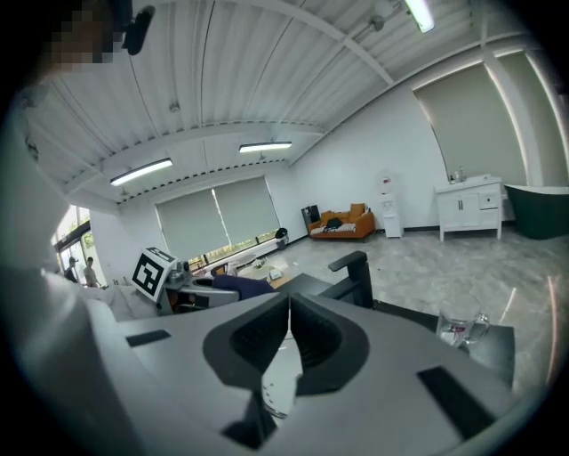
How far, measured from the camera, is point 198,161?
249.6 cm

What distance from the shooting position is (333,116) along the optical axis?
2.435 metres

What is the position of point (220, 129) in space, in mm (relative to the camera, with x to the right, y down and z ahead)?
(-1134, -1580, 1751)

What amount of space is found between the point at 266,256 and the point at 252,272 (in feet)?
8.188

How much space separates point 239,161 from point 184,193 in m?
1.779

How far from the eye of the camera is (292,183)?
446.8 centimetres

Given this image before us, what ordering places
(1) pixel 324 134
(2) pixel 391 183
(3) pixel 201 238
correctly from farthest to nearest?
(3) pixel 201 238
(1) pixel 324 134
(2) pixel 391 183

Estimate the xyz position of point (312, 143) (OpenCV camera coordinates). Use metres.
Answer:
(0.590, -2.266, 3.295)

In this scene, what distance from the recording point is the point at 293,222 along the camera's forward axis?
442.9 cm

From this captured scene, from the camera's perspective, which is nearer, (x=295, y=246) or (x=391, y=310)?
(x=391, y=310)

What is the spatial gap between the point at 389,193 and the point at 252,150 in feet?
8.925

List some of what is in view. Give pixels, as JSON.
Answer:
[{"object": "white sink", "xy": [277, 392]}]

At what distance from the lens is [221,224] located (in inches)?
140.93

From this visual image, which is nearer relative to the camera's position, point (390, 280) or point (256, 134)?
point (390, 280)

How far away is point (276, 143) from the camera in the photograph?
2.464m

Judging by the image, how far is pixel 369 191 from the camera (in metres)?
2.641

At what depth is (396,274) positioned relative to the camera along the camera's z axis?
4.385 feet

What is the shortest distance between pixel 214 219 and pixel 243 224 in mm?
835
